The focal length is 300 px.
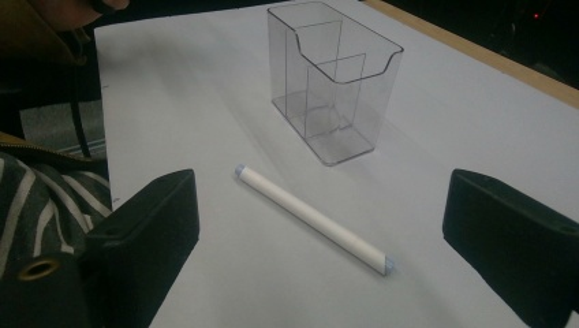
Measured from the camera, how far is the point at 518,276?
2.74 inches

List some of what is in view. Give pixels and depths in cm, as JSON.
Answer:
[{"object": "stick", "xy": [313, 219], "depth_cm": 22.4}]

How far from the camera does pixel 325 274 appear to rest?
8.00 inches

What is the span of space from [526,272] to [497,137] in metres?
0.305

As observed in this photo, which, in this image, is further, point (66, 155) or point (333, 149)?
point (66, 155)

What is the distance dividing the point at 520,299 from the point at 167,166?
264mm

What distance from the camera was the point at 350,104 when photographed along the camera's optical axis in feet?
0.771

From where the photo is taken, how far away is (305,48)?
1.030 feet

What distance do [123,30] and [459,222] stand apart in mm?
568

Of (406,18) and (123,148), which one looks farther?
(406,18)

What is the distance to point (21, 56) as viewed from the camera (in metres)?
0.376

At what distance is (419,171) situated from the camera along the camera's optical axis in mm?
277

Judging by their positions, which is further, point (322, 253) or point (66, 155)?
point (66, 155)

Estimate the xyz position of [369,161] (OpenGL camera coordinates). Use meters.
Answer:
(0.077, 0.002, -0.284)

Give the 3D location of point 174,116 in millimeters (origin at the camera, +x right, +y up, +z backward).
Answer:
(-126, 51, -326)

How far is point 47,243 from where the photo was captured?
0.227m

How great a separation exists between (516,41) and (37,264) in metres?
2.211

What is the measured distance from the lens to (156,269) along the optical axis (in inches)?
2.76
